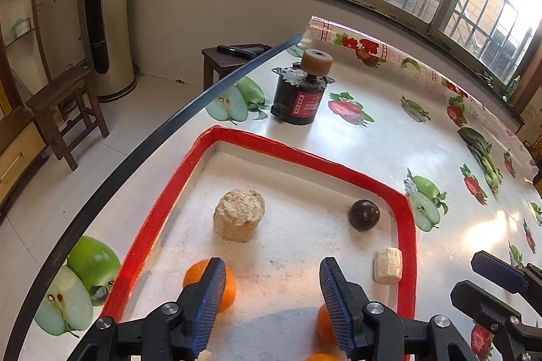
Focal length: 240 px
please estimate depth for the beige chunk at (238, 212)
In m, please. 0.161
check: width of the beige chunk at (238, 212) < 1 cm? No.
